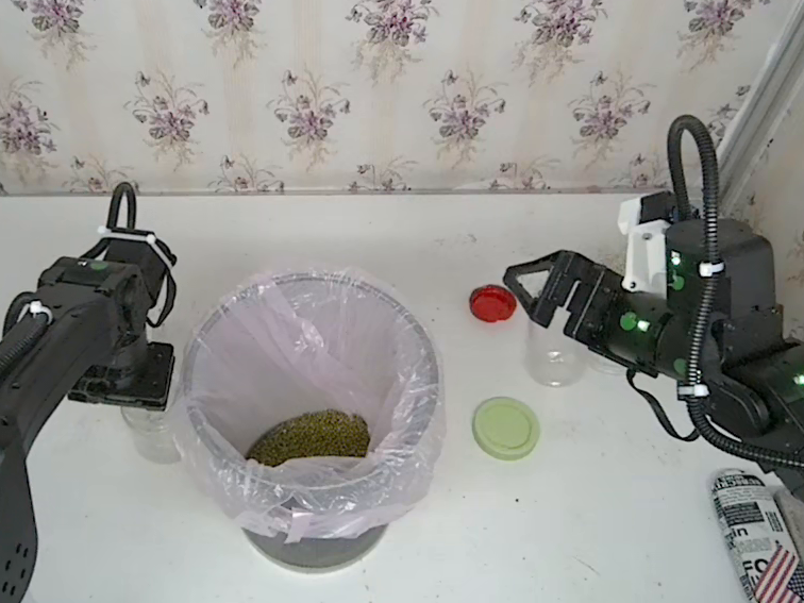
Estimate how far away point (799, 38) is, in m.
1.046
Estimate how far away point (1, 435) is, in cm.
47.4
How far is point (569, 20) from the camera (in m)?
1.066
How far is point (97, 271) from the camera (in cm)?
66.5
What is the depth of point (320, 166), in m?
1.242
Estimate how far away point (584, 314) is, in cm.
63.1
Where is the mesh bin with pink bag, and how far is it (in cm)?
(311, 414), 95.2 cm
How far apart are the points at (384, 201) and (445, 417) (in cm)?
62.5
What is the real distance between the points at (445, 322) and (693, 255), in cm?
55.7
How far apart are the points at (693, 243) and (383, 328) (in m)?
0.318
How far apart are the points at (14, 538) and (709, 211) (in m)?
0.490
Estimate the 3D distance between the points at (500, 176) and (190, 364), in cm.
71.3
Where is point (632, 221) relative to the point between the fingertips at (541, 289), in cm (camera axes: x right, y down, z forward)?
5.7, -6.0, -7.4
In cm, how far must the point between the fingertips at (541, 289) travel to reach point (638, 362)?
14.3
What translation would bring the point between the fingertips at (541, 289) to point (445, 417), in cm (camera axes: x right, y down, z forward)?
-9.8, 11.4, -4.0
